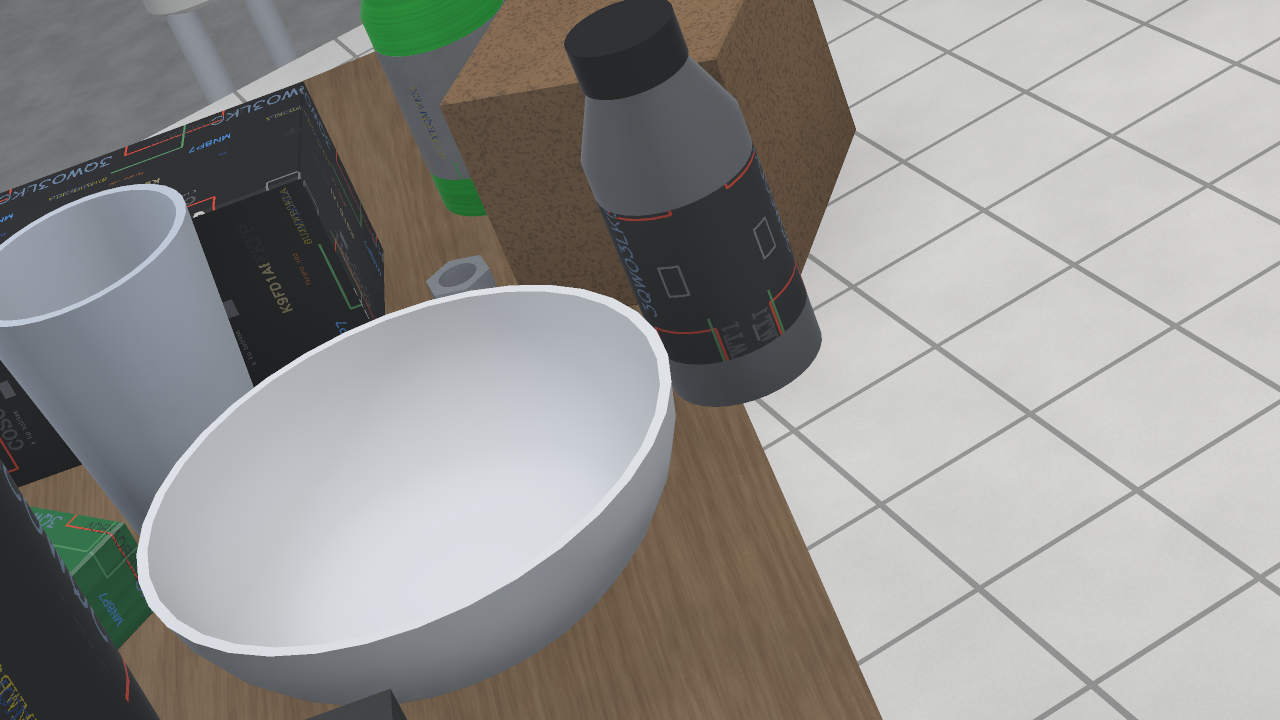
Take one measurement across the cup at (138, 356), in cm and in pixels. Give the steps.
True span: about 5.9 cm
Edge pixels: (30, 397), (229, 323)
Apparent span = sqrt((229 - 30)^2 + (397 - 323)^2) = 212 px
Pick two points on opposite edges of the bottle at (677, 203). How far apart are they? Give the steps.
True span: about 4.4 cm
Edge pixels: (609, 231), (762, 170)
Apparent span = sqrt((762 - 609)^2 + (231 - 170)^2) = 165 px
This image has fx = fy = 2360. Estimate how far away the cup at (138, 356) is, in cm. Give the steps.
Distance from the camera = focal length * true span / apparent span = 2360 * 5.9 / 212 = 65.7 cm
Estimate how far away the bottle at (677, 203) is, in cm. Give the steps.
Distance from the camera = focal length * true span / apparent span = 2360 * 4.4 / 165 = 62.9 cm
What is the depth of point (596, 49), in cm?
60.6
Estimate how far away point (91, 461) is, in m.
0.674
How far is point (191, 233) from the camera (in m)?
0.661
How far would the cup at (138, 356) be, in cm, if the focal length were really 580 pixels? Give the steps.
Distance from the camera = focal length * true span / apparent span = 580 * 5.9 / 212 = 16.1 cm
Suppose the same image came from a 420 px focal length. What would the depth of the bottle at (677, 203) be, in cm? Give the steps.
Distance from the camera = focal length * true span / apparent span = 420 * 4.4 / 165 = 11.2 cm
